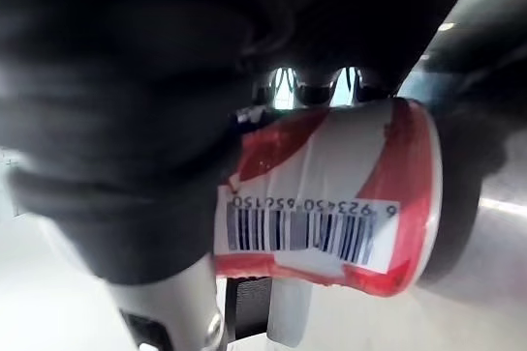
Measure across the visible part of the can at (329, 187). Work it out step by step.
Real size ~ 5.8 cm
Edge pixels: (318, 282), (340, 108)
Apparent size = sqrt((340 - 318)**2 + (282 - 108)**2) = 175 px
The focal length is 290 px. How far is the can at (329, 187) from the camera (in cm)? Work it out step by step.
Depth = focal length * real size / apparent size = 290 * 5.8 / 175 = 9.6 cm
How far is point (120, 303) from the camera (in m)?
0.077
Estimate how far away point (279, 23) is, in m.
0.056
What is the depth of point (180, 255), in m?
0.071
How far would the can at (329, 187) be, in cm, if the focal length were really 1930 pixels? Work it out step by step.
Depth = focal length * real size / apparent size = 1930 * 5.8 / 175 = 64.0 cm
